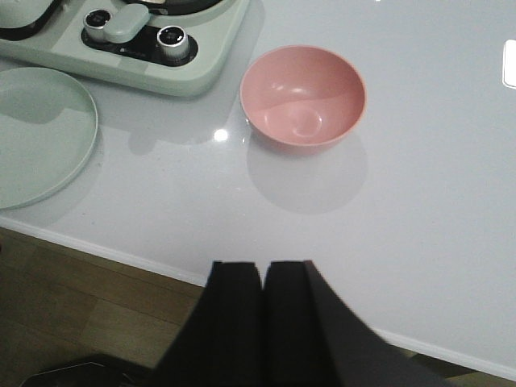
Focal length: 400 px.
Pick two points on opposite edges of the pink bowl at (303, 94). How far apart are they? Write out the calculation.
Physical span ≈ 13.2 cm
Edge pixels: (240, 87), (364, 105)
Span in pixels = √((364 − 240)² + (105 − 87)²) = 125 px
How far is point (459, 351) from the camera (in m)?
0.362
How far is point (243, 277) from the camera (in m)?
0.103
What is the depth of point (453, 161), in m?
0.451
